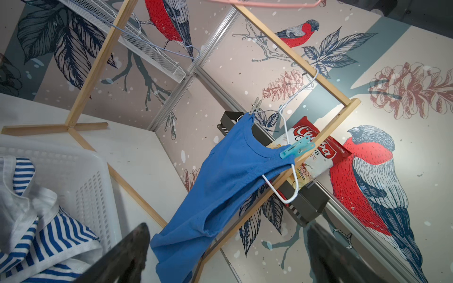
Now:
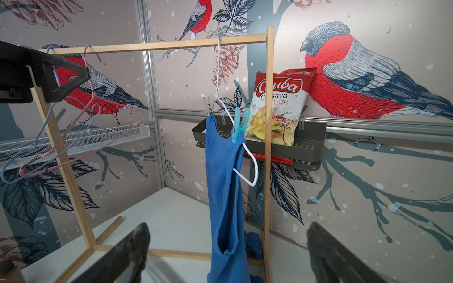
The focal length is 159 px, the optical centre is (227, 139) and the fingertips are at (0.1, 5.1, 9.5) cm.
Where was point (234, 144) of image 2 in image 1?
[280, 158]
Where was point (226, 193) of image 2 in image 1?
[238, 188]
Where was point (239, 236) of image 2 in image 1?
[222, 228]
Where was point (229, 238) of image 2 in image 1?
[211, 223]
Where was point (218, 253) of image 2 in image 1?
[196, 227]
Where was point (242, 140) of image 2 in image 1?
[292, 161]
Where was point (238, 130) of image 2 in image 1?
[294, 151]
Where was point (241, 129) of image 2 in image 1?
[297, 153]
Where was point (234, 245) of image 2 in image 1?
[215, 231]
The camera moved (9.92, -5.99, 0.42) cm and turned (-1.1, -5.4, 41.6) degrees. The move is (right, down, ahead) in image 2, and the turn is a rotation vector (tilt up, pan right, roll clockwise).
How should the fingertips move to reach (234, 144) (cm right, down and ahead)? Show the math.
Match in image 1: (280, 158)
Lens distortion: small
With the camera's turn undone = (280, 158) rotated by (1.1, 5.4, -41.6) degrees = (294, 109)
Disparity in x = 294 - 234 = 60 px
Pixels from centre = 294 - 227 = 67 px
Depth = (focal length · move right - pixels from centre · move ahead) / disparity = (159 · 9.92 - 67 · 0.42) / 60 = (1577.28 - 28.14) / 60 = 1549.14 / 60 = 25.8 cm
Right of the camera = (x - centre x) · depth / focal length = (234 - 227) · 25.8 / 159 = 1.1 cm
Down from the camera = (y - centre y) · depth / focal length = (144 - 139) · 25.8 / 159 = 0.8 cm
From the fingertips = (right, down, depth) - fingertips = (1.1, 0.8, 25.8) - (0.1, 5.1, 9.5) = (1.0, -4.3, 16.3) cm
Between the fingers? no
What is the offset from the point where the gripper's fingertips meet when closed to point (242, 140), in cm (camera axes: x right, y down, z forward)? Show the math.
Match in image 1: (292, 161)
Lens distortion: small
With the camera's turn undone = (292, 161) rotated by (1.1, 5.4, -41.6) degrees = (306, 103)
Disparity in x = 306 - 242 = 64 px
Pixels from centre = 306 - 227 = 79 px
Depth = (focal length · move right - pixels from centre · move ahead) / disparity = (159 · 9.92 - 79 · 0.42) / 64 = (1577.28 - 33.18) / 64 = 1544.1 / 64 = 24.1 cm
Right of the camera = (x - centre x) · depth / focal length = (242 - 227) · 24.1 / 159 = 2.3 cm
Down from the camera = (y - centre y) · depth / focal length = (140 - 139) · 24.1 / 159 = 0.2 cm
From the fingertips = (right, down, depth) - fingertips = (2.3, 0.2, 24.1) - (0.1, 5.1, 9.5) = (2.2, -4.9, 14.6) cm
Between the fingers? no
